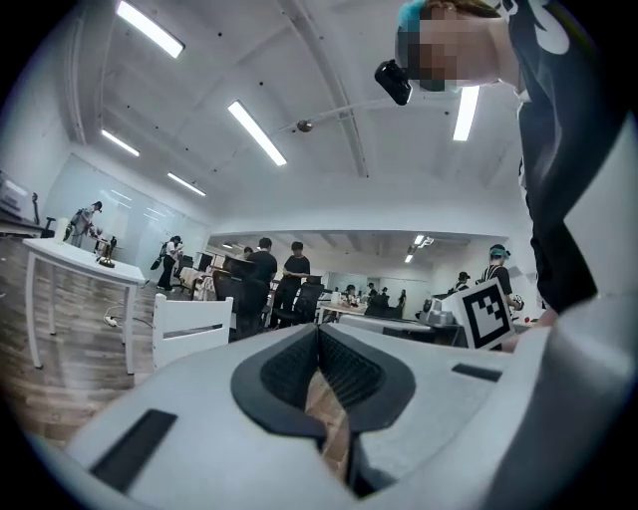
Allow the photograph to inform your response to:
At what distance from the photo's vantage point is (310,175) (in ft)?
11.75

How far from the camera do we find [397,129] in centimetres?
188.6

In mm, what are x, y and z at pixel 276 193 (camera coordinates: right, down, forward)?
(-1134, -1596, 3961)

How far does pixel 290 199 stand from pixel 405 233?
2.75m

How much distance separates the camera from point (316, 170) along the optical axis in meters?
3.38

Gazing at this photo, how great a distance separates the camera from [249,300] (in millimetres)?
1312

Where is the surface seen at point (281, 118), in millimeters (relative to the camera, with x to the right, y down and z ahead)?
(-640, -2386, 2136)

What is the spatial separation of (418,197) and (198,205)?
6.42 m

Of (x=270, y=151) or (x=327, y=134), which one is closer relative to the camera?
(x=270, y=151)

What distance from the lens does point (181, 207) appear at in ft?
12.47

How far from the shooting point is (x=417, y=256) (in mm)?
4767

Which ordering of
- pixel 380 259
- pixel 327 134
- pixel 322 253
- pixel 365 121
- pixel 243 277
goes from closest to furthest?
pixel 243 277 → pixel 365 121 → pixel 327 134 → pixel 380 259 → pixel 322 253

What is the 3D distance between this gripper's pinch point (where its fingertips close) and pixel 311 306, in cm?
243.1

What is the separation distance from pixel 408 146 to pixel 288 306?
11.722 ft

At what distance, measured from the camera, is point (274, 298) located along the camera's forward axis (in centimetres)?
263.6

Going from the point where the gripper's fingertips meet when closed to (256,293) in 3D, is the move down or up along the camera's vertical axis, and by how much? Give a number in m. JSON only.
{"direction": "down", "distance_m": 0.344}

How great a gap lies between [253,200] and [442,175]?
192.83 inches

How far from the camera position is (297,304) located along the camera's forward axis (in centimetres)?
248.2

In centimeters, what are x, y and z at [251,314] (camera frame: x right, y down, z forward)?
(-64.8, 62.7, 135.1)

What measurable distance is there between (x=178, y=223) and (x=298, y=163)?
167.56 inches

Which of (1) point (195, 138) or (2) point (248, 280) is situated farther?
(1) point (195, 138)

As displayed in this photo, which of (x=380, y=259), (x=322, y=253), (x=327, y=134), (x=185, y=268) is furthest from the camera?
(x=322, y=253)

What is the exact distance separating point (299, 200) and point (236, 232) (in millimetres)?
2333

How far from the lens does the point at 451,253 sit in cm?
417.9

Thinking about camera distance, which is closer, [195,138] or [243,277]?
[243,277]

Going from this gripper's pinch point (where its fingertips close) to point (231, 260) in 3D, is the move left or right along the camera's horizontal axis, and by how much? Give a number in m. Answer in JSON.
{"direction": "left", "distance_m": 0.733}

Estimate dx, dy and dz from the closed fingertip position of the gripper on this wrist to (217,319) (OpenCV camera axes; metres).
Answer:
(-0.445, 0.248, 0.447)
